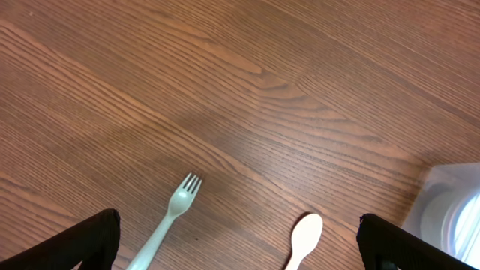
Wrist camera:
1. Is the spoon at a distance of less than 150 millimeters from the tips of the gripper fingers? True or false?
False
2. Give me the depth of the fork.
~300 millimeters
3. Which way, and how far, should the hand shift sideways to be centered on the fork?
Left: 69 millimeters
